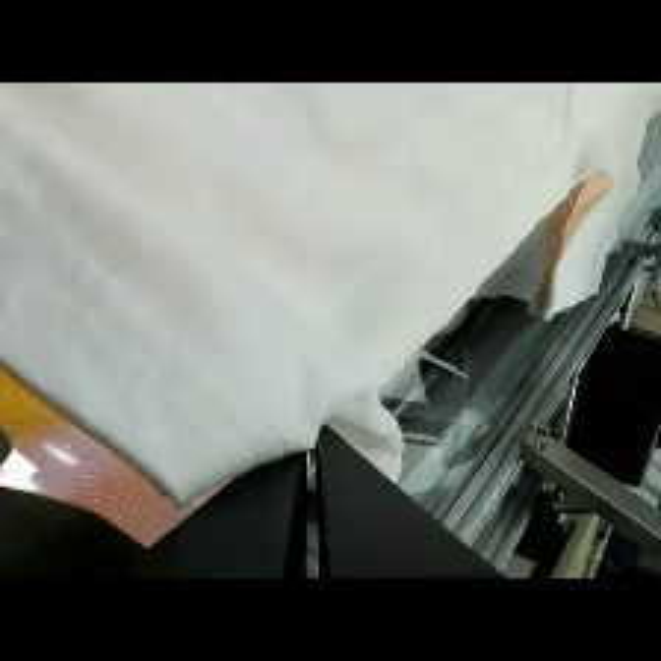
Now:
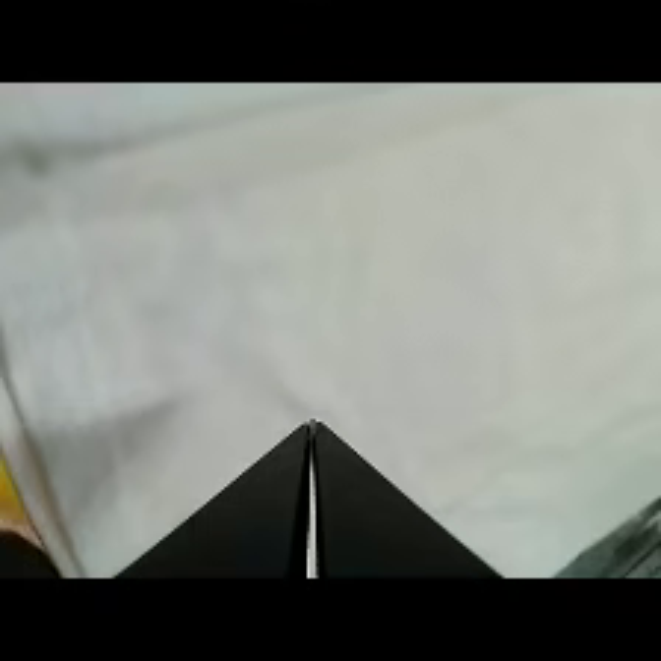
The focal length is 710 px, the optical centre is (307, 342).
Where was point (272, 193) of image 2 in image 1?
out of view
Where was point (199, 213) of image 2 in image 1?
out of view
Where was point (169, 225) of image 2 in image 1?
out of view
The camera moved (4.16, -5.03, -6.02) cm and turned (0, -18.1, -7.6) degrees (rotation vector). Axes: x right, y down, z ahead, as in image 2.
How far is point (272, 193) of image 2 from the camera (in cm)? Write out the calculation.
Same point in image 1: out of view, so can't triangulate
Depth ≈ 22.0 cm
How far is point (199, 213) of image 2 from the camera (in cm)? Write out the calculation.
Same point in image 1: out of view, so can't triangulate
Depth ≈ 20.7 cm
